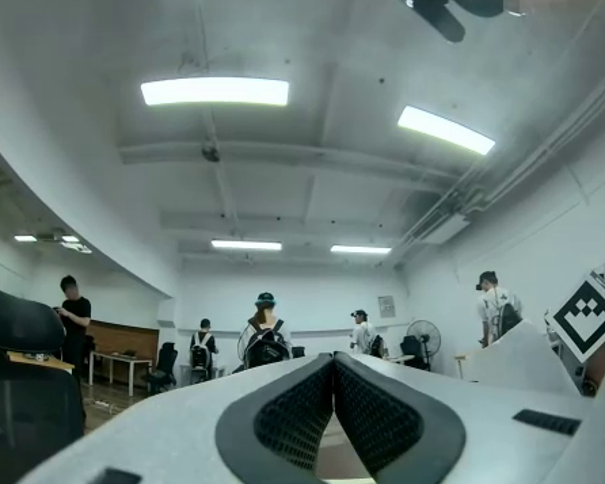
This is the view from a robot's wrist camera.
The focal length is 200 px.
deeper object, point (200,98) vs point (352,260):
point (352,260)
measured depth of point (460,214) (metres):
2.8
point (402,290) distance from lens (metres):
5.0
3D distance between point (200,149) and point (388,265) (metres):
5.0
